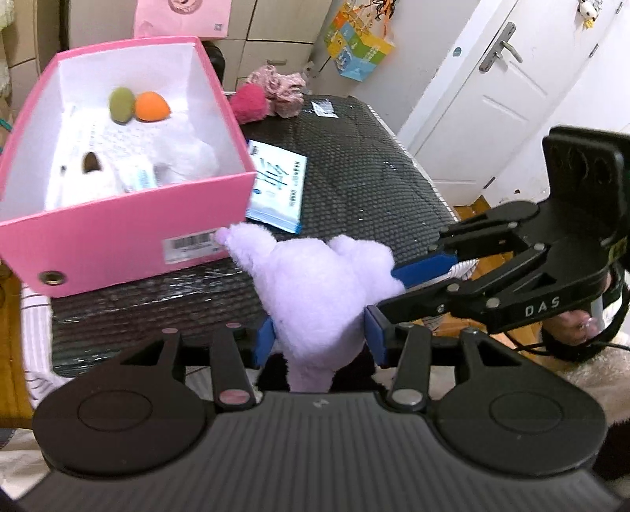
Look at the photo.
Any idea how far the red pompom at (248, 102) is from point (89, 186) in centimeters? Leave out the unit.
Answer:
25.1
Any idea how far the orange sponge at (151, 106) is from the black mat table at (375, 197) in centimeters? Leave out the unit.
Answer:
32.6
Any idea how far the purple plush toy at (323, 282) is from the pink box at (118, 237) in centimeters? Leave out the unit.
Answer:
14.2
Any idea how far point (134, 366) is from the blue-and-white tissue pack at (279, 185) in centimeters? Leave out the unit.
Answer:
27.6
